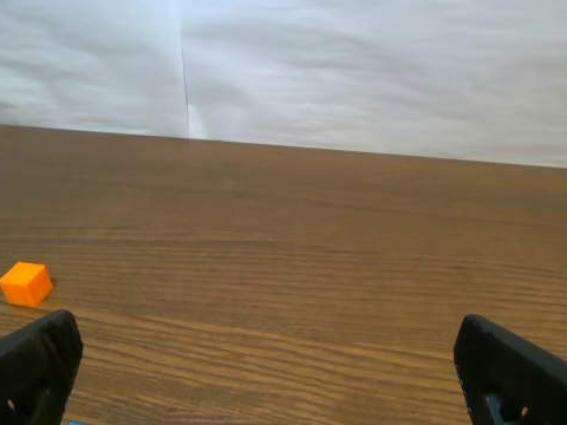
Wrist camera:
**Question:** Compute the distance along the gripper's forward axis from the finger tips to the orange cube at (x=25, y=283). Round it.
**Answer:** Around 18 cm

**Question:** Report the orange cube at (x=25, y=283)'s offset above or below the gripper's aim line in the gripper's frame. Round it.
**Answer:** 13 cm down

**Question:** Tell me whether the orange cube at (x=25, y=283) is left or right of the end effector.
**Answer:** Left

